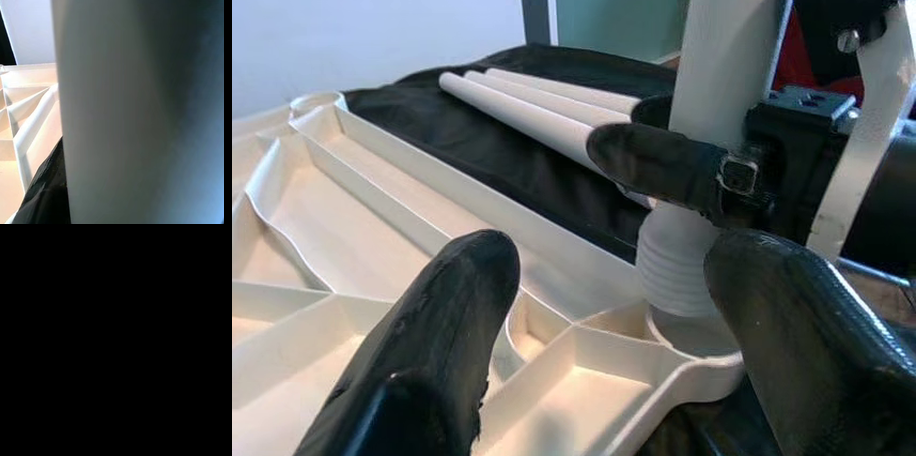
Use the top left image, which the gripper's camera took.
Checking: how far is the leg located at <144, 112> from my camera right now (centimeters)? Tell me briefly.
Answer: 5.4 cm from the camera.
Given the surface at <50, 159> and the surface at <66, 57>, return the one closer to the camera. Answer in a sentence.
Answer: That would be the surface at <66, 57>.
Depth to the surface at <69, 210>, please. Report lengths in centimeters. Answer in a sentence.
Answer: It's about 6.6 cm away.
What's the camera's distance to the surface at <100, 119> (centimeters)? Tell me briefly.
Answer: Roughly 5.8 cm.
